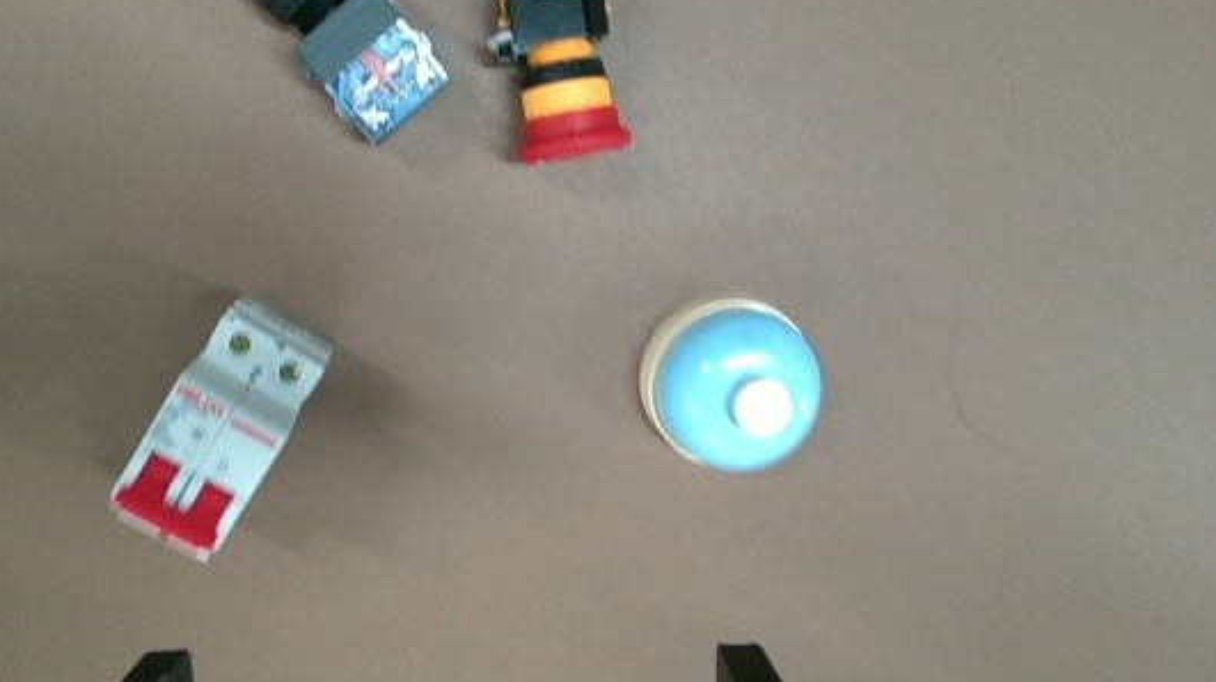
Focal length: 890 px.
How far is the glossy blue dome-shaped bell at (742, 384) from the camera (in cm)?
31.5
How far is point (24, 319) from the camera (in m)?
0.306
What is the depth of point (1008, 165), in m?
0.333
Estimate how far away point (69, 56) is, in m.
0.289
